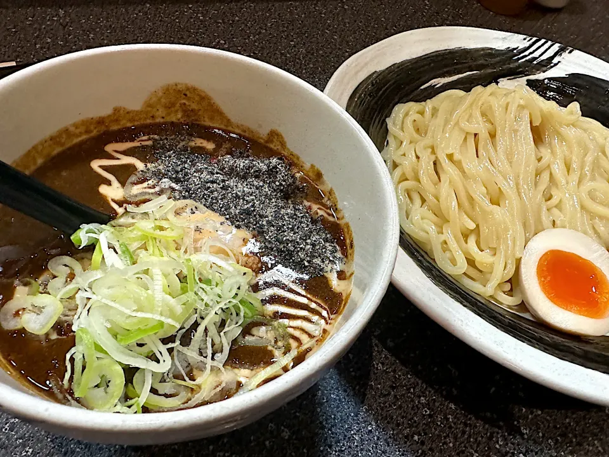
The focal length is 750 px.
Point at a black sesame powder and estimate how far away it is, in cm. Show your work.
Position in the image: (250, 202)
Edges: (155, 141), (342, 259)
Span in the image = √((342 − 155)² + (259 − 141)²) = 221 px
Physical span ≈ 9.9 cm
Depth = focal length × physical span ÷ span in the image = 750 × 9.9 ÷ 221 = 33.6 cm
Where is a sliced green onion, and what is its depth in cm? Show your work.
Position in the image: (105, 385)
Edges: (97, 409), (113, 360)
Span in the image = √((113 − 97)² + (409 − 360)²) = 52 px
Physical span ≈ 1.8 cm
Depth = focal length × physical span ÷ span in the image = 750 × 1.8 ÷ 52 = 26.0 cm
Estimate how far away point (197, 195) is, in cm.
33.3
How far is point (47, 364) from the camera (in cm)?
27.2
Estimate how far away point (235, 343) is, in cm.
28.5
